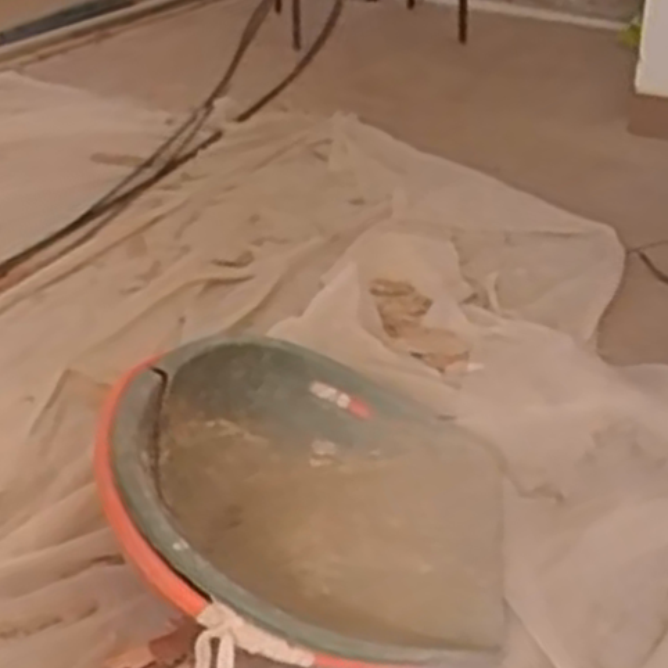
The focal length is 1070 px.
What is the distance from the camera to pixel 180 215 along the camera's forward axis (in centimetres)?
191.4

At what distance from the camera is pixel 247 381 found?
4.080 feet

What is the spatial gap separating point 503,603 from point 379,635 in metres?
0.134

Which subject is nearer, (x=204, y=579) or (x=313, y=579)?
(x=204, y=579)

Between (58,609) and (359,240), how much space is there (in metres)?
0.909

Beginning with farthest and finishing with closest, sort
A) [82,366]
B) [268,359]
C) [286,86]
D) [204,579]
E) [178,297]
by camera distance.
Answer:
[286,86] > [178,297] > [82,366] > [268,359] > [204,579]

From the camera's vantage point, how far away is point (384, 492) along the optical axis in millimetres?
1186

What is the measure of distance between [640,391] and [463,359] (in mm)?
240

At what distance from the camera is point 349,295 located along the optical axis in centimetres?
148.5

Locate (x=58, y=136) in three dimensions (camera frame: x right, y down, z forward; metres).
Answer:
(-0.565, -0.403, 2.332)

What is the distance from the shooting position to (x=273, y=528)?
117.4cm

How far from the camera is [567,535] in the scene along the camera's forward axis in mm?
1116

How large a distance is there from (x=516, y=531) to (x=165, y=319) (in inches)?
25.95

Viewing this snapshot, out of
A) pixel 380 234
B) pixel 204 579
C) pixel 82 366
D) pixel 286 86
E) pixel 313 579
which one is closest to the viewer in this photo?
pixel 204 579

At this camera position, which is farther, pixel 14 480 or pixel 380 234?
pixel 380 234

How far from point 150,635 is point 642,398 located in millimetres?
673

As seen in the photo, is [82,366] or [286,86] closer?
[82,366]

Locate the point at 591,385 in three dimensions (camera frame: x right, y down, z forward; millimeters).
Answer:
(326, 65, 1339)

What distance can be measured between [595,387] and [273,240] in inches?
26.55

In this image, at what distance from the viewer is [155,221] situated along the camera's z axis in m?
1.908

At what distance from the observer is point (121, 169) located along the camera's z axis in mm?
2181

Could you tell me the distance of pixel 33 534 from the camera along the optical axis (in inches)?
46.66

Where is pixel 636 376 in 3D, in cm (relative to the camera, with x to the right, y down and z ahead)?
(40.1, 5.5, 139.6)
